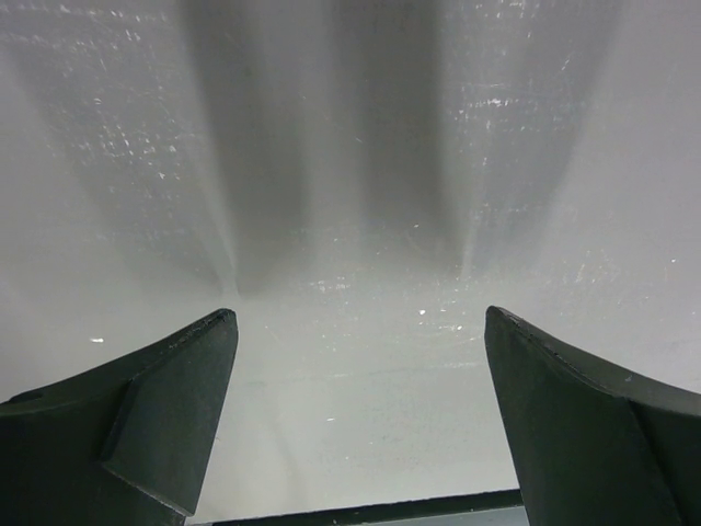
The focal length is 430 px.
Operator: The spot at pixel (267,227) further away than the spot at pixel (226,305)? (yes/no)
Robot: no
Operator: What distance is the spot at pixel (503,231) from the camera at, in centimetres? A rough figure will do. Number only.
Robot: 15
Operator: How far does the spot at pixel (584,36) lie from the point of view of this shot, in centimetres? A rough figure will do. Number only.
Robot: 11
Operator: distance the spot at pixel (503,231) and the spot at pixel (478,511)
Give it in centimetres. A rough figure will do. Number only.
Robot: 31
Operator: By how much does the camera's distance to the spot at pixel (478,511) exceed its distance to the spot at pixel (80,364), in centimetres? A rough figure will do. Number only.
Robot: 18
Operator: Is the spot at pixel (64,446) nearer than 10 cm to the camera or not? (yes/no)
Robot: yes
